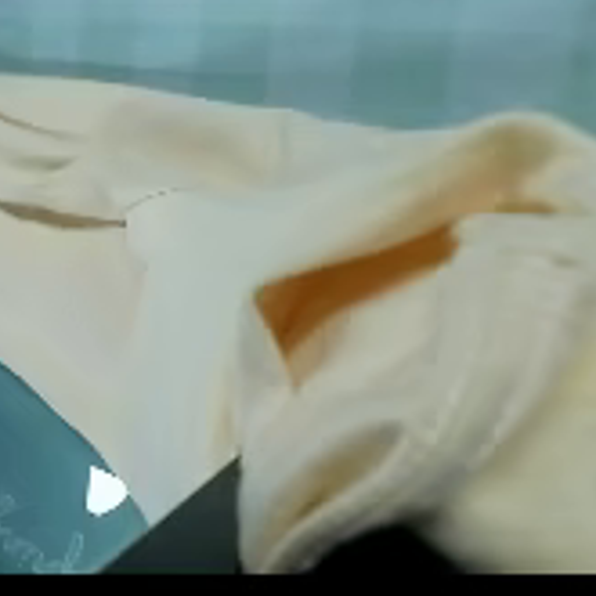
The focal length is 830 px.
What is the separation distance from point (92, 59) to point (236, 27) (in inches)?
3.71

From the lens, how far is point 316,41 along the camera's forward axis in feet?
1.054

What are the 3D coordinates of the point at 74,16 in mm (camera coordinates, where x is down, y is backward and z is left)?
(-139, -409, 111)

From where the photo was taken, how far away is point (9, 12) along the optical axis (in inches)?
17.29

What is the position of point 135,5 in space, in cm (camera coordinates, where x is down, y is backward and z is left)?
(-13.5, -38.2, 7.5)

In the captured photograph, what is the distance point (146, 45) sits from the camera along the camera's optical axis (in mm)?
379

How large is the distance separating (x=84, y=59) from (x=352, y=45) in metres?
0.158

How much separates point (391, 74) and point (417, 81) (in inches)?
0.43

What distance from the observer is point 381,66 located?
0.304 meters

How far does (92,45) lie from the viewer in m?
0.402

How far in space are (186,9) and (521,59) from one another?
0.522ft

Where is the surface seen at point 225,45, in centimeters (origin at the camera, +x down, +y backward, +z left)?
(-10.6, -35.0, 3.0)

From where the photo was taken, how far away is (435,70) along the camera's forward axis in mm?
291

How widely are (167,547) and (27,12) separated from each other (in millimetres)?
370

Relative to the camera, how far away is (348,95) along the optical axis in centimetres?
31.4

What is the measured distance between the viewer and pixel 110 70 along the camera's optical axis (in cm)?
39.4

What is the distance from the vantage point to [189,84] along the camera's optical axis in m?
0.363

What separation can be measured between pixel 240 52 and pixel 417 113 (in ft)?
0.295
